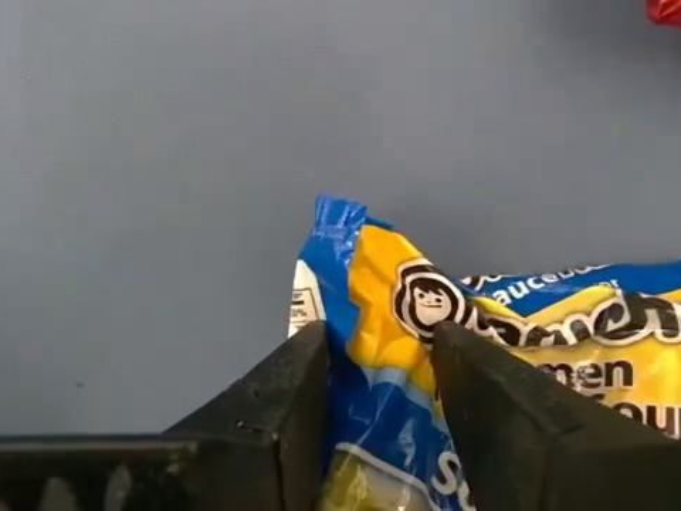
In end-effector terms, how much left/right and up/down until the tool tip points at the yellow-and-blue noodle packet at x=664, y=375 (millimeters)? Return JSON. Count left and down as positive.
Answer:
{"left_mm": -59, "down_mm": 1}
